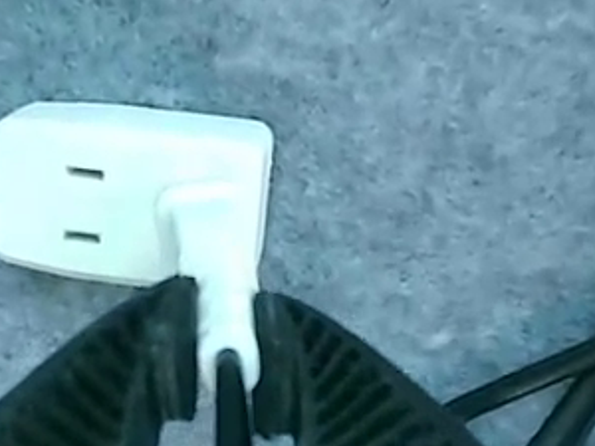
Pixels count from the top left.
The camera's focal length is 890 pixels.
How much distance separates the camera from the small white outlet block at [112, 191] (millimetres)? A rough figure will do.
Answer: 154mm
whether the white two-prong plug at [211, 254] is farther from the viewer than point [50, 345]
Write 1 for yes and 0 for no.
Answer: 0
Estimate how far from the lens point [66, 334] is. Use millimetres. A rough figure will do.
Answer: 186mm
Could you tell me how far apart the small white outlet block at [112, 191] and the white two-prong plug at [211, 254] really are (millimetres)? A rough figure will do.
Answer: 28mm
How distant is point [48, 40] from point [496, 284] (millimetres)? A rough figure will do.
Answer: 96mm
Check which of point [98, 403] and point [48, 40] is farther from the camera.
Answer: Point [48, 40]
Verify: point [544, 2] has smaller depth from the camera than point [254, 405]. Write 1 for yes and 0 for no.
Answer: 0
